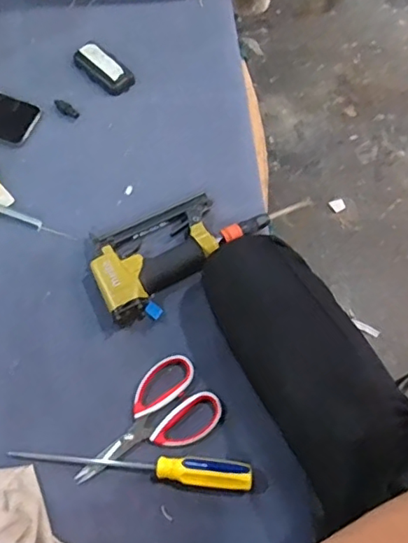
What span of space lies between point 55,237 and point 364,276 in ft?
3.187

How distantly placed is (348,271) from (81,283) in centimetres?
92.2

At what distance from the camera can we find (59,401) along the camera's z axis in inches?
27.92

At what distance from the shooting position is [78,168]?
0.831 meters

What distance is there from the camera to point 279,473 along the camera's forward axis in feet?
2.200

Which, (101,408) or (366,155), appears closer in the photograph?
(101,408)

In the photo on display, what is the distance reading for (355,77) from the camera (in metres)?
1.811

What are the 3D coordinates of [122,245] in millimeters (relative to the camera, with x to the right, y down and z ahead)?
(-118, -37, 780)

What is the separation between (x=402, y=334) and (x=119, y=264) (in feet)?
3.276

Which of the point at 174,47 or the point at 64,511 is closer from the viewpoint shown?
the point at 64,511

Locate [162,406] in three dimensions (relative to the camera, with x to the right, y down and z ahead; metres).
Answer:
(-0.052, 0.170, 0.699)

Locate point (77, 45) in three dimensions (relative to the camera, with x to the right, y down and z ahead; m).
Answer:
(-0.213, -0.380, 0.894)

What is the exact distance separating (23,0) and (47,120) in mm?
258

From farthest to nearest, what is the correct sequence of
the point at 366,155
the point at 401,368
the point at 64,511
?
the point at 366,155, the point at 401,368, the point at 64,511

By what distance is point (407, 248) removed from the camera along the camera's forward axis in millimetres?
1547

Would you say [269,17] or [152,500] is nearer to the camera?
[152,500]

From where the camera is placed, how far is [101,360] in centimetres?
72.4

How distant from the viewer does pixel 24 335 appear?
0.741m

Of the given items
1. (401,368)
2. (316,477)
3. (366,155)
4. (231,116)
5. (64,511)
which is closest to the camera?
(316,477)

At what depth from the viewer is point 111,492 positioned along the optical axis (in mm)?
662

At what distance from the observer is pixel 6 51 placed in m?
0.895

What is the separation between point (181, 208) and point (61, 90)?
0.967 ft

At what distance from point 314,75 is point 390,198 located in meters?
0.531
